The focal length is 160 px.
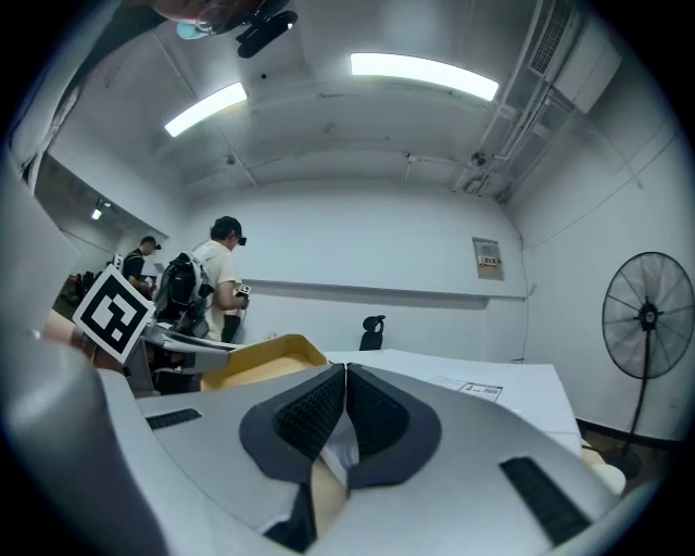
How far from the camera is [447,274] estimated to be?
5.548ft

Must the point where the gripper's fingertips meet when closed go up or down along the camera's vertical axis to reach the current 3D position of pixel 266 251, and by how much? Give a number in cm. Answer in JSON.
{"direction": "up", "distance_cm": 41.6}

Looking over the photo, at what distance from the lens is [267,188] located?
2231mm

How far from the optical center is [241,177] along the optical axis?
2.116m

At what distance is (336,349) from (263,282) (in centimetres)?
121.3

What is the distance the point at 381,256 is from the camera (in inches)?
70.94

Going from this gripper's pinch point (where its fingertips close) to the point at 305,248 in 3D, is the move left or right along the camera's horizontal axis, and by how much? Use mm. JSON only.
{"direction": "left", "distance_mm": 491}

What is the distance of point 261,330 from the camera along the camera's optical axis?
1.814m

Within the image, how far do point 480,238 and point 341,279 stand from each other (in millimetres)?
1879

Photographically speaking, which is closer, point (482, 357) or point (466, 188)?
point (482, 357)

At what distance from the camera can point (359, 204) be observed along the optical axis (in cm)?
199.5

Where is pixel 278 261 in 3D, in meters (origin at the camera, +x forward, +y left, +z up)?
(1.902, 0.837, 0.228)

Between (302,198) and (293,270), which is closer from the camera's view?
(293,270)

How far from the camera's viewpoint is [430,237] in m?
1.811

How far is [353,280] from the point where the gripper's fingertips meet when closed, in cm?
166.1

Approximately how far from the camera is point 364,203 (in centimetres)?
199.4

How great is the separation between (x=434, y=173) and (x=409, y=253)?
1.250 metres

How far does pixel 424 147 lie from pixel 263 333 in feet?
10.223

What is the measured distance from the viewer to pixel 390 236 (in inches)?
72.99

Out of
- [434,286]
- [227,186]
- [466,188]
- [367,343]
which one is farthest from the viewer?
[227,186]

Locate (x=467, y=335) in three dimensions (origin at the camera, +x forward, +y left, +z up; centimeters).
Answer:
(162.3, -141.6, -65.1)

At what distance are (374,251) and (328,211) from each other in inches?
31.69

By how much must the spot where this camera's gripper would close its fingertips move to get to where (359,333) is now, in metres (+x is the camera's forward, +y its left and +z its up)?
(1.629, -0.146, -0.539)

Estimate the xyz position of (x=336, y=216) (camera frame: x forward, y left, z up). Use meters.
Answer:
(1.978, 0.140, 0.796)

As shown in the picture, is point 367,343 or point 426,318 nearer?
point 367,343

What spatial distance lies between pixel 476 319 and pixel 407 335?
0.902m

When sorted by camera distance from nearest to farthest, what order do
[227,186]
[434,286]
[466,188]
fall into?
[434,286], [466,188], [227,186]
